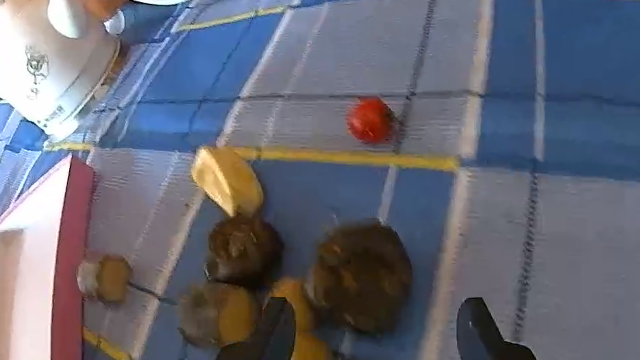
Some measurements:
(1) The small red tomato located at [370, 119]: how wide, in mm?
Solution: roughly 26mm
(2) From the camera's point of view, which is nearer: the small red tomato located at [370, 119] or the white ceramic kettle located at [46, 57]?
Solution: the small red tomato
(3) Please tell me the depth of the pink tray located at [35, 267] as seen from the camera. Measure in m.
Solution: roughly 0.293m
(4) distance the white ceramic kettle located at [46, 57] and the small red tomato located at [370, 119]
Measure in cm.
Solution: roughly 37.4cm
